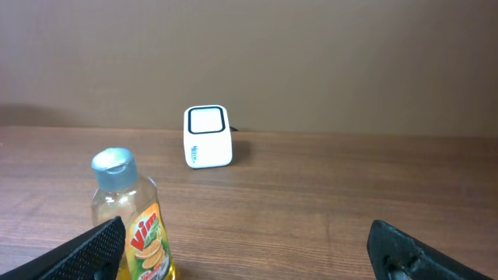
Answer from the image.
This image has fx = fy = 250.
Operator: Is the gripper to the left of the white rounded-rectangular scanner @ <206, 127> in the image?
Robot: no
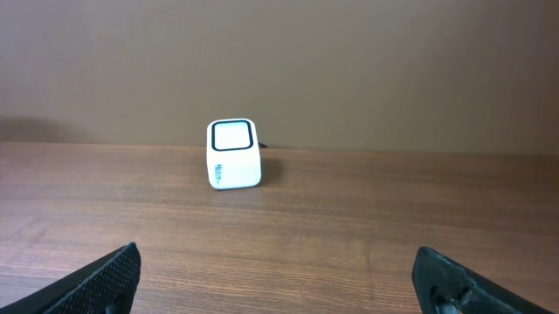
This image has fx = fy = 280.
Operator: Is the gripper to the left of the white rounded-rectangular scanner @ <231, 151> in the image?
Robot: no
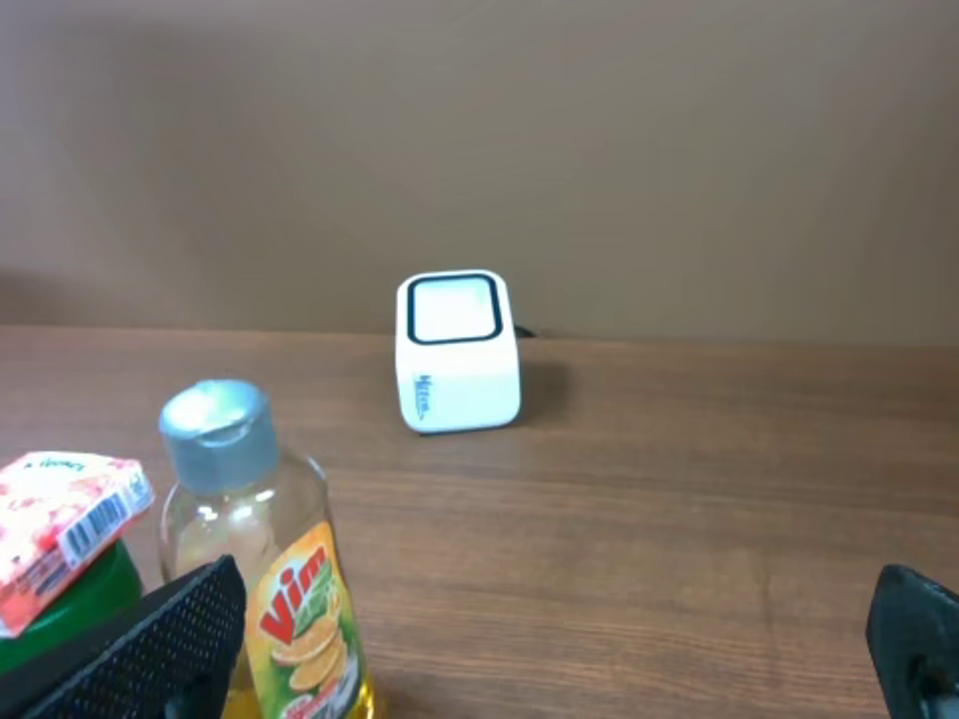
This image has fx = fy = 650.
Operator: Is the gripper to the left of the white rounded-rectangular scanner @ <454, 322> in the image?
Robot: no
